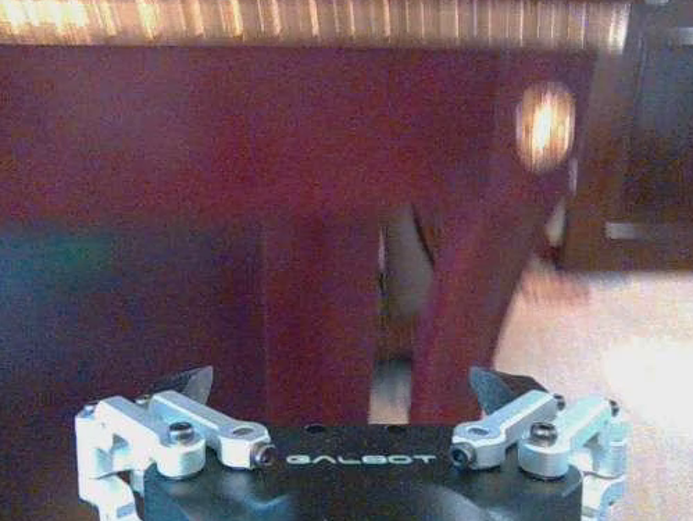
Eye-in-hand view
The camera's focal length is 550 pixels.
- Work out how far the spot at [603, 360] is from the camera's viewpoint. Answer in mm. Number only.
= 1458
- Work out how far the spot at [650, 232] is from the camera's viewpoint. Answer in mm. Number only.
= 1953
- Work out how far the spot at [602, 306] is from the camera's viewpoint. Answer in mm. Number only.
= 1766
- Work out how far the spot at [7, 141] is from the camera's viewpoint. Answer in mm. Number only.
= 286
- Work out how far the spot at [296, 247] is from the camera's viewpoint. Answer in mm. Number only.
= 817
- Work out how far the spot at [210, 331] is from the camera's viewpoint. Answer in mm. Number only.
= 804
